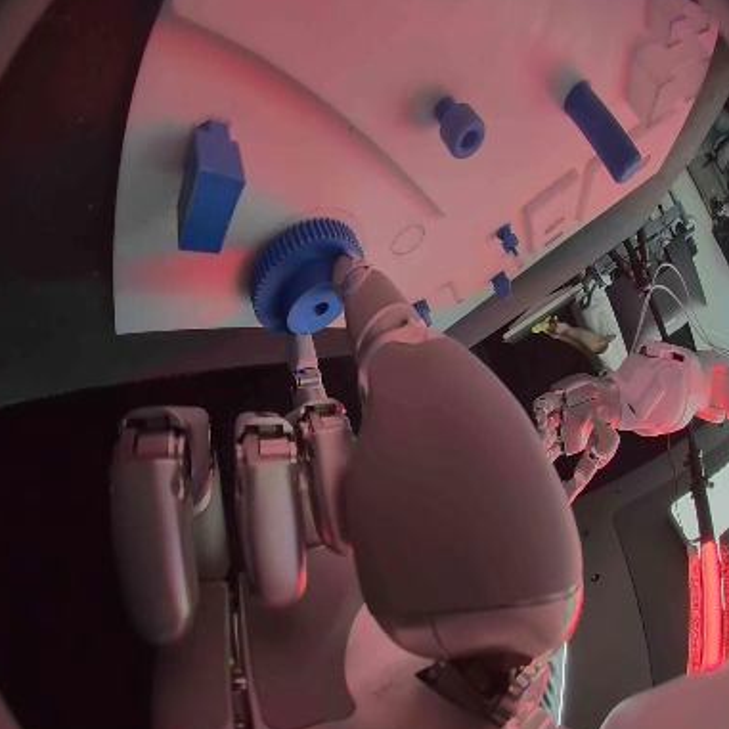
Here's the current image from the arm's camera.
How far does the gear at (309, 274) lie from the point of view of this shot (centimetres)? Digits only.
11.4

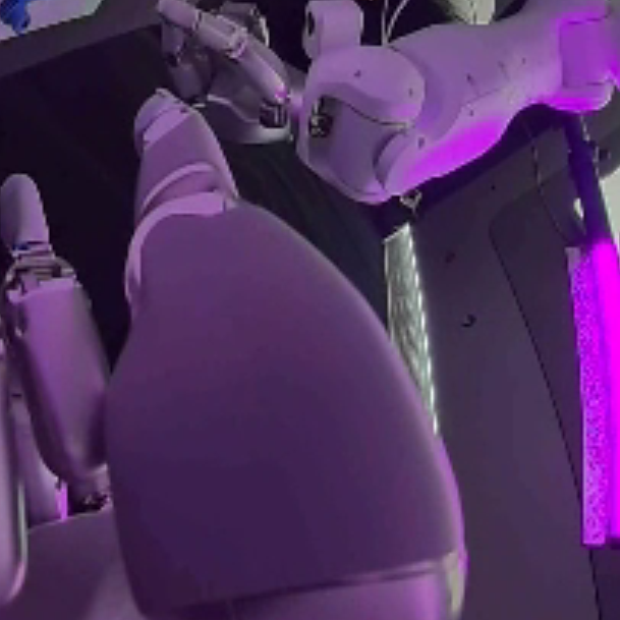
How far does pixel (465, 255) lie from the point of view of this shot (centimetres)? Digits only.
241.4

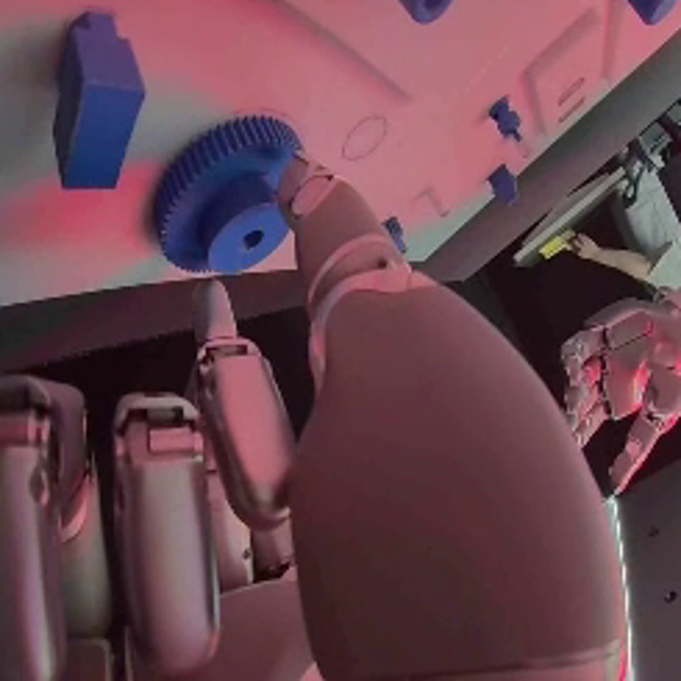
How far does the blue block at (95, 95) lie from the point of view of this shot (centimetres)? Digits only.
5.1

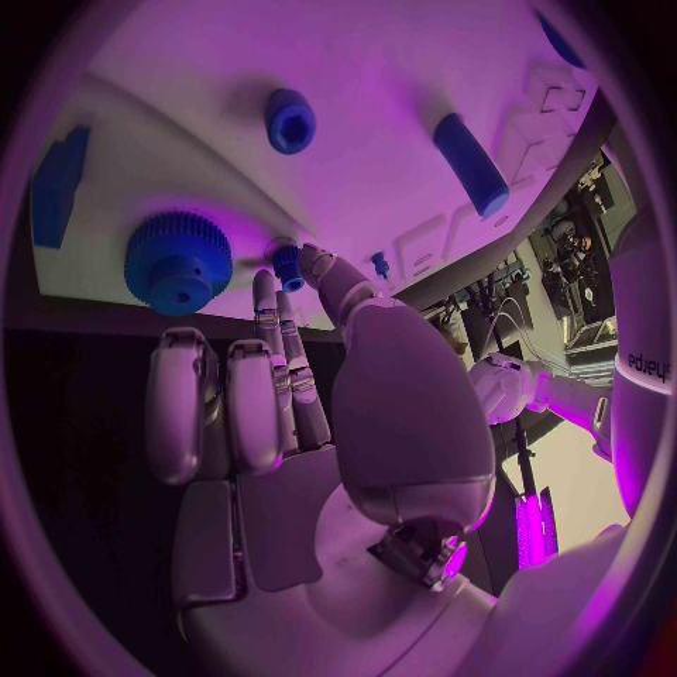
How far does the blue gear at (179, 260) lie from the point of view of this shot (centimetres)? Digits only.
7.0

